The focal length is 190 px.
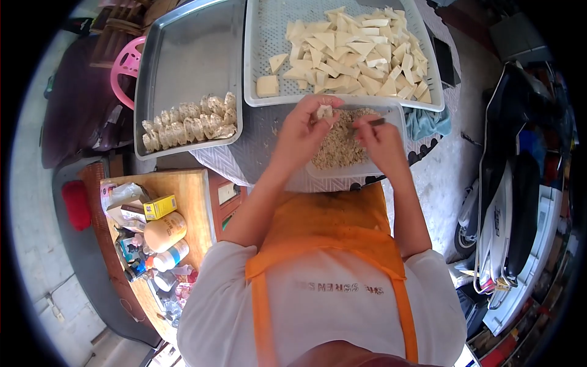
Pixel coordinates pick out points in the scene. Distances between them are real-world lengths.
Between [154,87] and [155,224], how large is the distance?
0.416 meters

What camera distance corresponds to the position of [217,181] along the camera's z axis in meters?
0.704

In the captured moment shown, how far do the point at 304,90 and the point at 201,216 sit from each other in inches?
20.42

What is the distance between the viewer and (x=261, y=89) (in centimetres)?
35.0

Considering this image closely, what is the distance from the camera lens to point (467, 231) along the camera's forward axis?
81.7cm

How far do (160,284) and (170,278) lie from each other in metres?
0.057

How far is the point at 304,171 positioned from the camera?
417mm

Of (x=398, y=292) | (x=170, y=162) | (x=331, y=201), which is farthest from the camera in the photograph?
(x=170, y=162)

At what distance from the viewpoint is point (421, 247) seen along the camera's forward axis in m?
0.303

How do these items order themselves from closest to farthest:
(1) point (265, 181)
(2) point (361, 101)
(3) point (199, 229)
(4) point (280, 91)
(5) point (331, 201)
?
(1) point (265, 181) → (2) point (361, 101) → (4) point (280, 91) → (5) point (331, 201) → (3) point (199, 229)

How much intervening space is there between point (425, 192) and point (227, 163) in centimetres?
124.9

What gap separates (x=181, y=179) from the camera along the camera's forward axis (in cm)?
56.7

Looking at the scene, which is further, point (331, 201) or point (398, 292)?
point (331, 201)

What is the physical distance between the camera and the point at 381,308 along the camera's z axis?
0.172 meters

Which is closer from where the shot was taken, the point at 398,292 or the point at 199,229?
the point at 398,292

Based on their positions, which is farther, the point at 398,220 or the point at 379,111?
the point at 379,111

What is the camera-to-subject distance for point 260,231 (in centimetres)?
31.8

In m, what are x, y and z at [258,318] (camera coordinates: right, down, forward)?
(-0.040, 0.130, 0.161)

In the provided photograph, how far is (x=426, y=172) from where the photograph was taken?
1059 millimetres

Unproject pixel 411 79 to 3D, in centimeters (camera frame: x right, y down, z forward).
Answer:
(26.2, -26.2, 31.4)

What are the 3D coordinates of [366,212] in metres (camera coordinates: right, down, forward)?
(0.168, 0.047, 0.436)

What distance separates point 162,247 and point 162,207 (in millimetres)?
136

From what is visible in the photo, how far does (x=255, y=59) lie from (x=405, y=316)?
0.540 m
